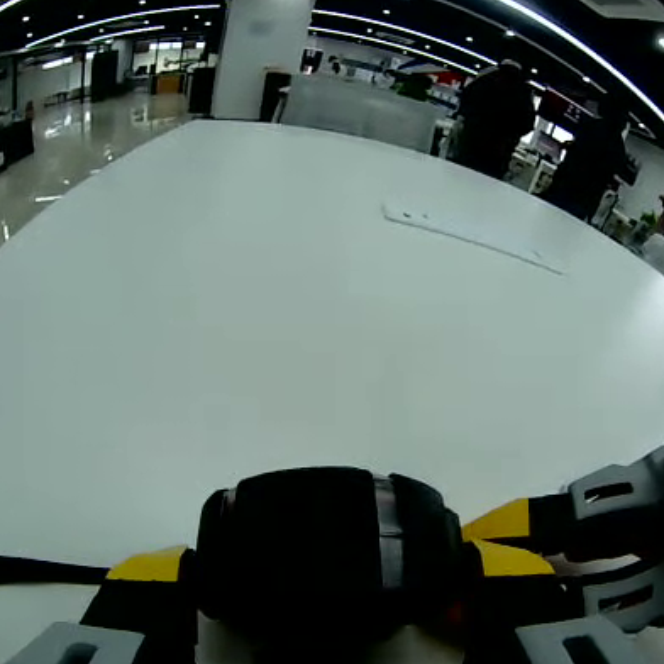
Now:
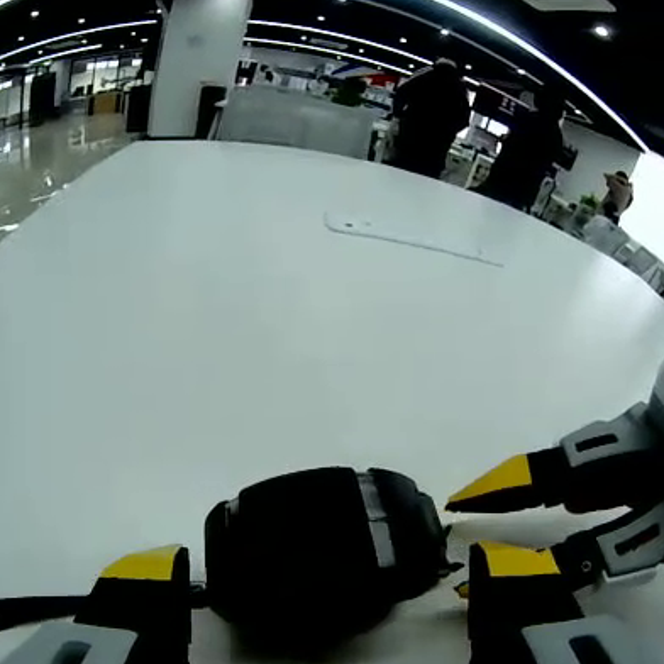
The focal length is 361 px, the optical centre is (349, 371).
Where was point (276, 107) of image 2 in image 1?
[341, 97]
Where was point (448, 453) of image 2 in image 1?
[484, 465]
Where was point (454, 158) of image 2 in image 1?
[518, 162]
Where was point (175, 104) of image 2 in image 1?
[239, 87]
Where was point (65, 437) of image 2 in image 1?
[87, 405]
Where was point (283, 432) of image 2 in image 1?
[314, 425]
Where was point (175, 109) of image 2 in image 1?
[239, 92]
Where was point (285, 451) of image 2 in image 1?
[313, 444]
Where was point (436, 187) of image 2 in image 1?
[498, 188]
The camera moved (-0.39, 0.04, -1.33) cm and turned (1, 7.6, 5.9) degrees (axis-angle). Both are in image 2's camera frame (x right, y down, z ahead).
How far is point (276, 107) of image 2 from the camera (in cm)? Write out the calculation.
In image 1: (341, 97)
Lens distortion: too large to triangulate
Depth by eye ≈ 83.6 cm
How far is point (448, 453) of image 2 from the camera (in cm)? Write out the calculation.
In image 1: (484, 465)
Lens distortion: too large to triangulate
Depth by eye ≈ 23.2 cm
